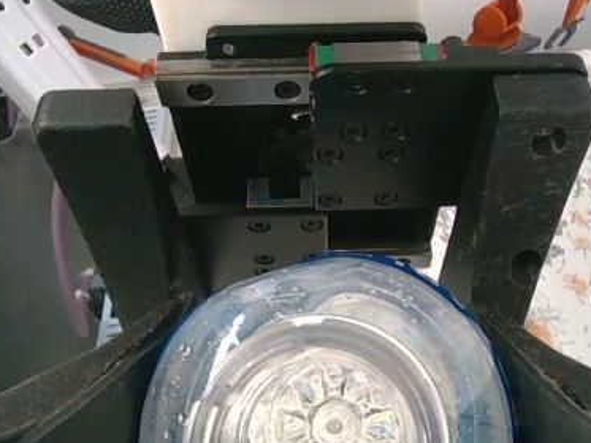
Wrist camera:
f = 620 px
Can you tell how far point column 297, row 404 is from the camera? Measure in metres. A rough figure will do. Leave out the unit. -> 0.09
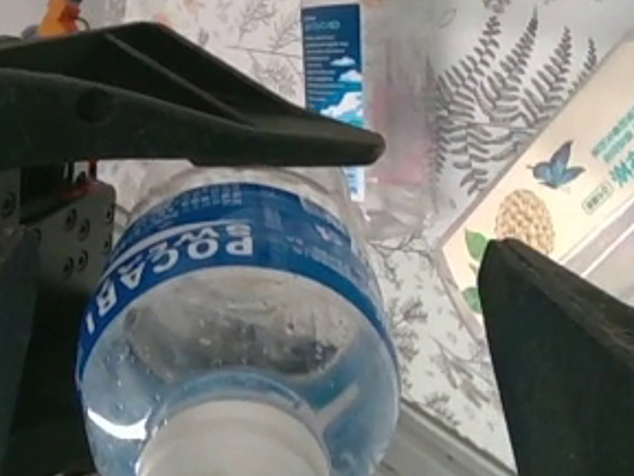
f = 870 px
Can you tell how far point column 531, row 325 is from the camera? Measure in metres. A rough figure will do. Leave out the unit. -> 0.12
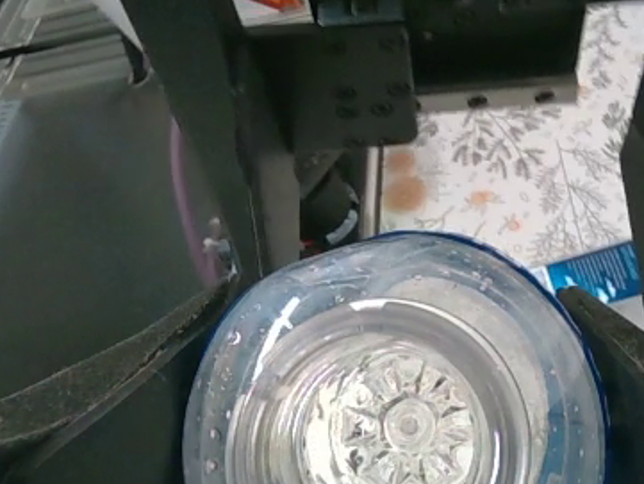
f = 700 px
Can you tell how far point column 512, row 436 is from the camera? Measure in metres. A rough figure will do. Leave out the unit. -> 0.09
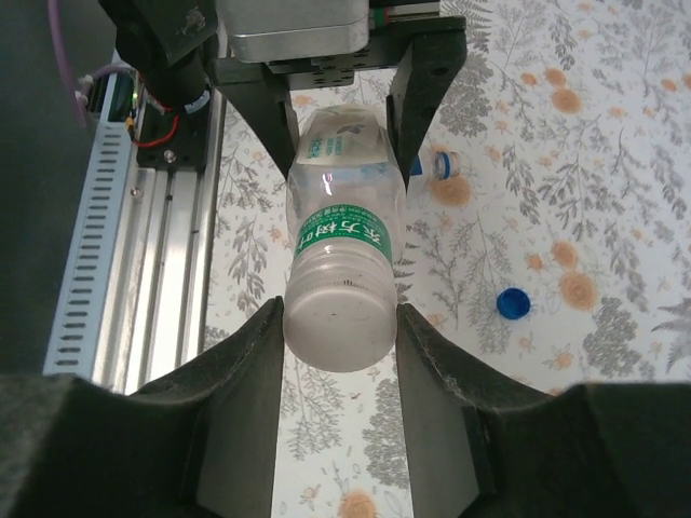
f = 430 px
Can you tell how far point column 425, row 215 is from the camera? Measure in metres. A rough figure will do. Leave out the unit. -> 0.46
